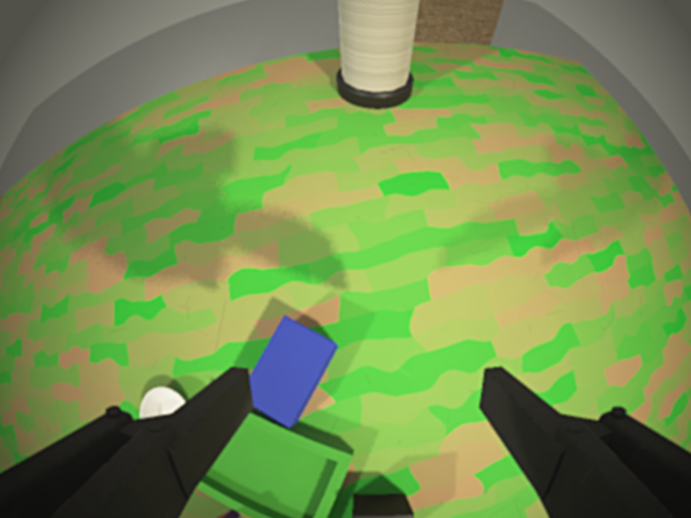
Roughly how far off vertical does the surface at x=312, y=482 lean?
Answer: around 90 deg
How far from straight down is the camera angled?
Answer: around 22 deg
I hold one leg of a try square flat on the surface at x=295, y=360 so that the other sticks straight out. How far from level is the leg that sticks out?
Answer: around 90 deg
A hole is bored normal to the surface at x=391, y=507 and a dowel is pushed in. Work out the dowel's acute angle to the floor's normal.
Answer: around 89 deg
